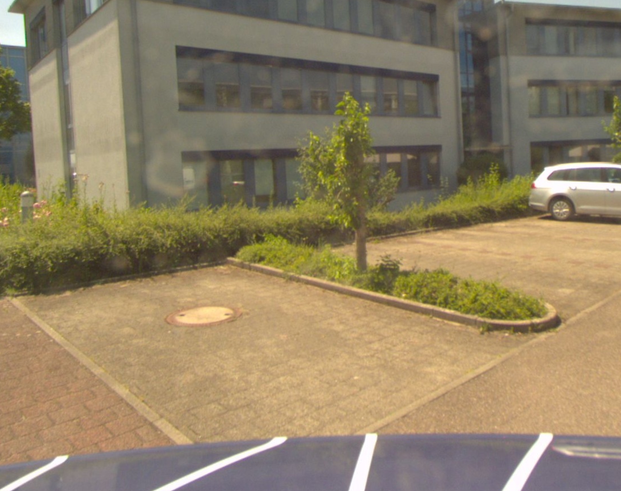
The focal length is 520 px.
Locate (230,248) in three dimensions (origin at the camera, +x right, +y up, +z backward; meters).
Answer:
(-1.24, -0.02, -8.63)

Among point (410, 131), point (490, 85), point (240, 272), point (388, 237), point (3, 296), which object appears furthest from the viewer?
point (490, 85)

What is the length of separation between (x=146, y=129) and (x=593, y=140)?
2271cm

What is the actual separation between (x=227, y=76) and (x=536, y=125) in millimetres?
16631

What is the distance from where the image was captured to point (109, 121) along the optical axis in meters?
16.0

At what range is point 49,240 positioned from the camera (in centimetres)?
777

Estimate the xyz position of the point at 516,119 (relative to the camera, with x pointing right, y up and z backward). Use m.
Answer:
(10.57, 6.38, -24.73)

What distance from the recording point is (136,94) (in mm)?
14872

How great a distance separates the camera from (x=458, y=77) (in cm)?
2297

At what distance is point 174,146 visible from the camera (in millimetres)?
15847

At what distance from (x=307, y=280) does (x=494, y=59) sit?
73.6ft

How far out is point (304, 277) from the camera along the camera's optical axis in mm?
7026

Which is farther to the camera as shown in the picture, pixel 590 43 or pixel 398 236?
pixel 590 43

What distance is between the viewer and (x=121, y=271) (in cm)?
766

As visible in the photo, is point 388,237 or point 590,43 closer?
point 388,237

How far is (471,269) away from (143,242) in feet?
16.4

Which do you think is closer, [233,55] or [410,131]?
[233,55]

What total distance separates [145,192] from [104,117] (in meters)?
3.03

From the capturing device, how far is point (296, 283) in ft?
23.0

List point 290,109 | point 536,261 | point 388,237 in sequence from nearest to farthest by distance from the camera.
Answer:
point 536,261, point 388,237, point 290,109

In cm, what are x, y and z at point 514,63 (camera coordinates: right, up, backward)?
(1042, 917, -2425)

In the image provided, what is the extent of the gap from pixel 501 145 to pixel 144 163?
17.7m

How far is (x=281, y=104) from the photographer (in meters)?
17.9
